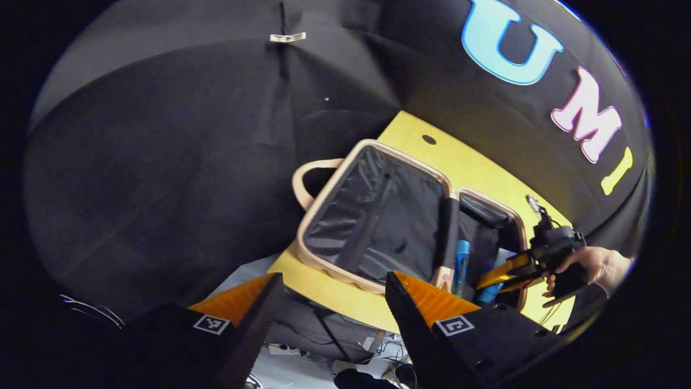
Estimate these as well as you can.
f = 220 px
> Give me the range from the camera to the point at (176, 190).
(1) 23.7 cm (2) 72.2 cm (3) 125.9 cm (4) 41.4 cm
4
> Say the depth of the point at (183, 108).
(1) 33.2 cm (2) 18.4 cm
1
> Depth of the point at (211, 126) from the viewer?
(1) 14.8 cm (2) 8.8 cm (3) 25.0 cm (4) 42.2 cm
4
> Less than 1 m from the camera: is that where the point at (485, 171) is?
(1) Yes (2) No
1
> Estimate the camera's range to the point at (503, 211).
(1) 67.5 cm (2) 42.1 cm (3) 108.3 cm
2
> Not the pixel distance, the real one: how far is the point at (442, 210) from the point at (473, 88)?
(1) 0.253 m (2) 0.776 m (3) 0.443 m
3
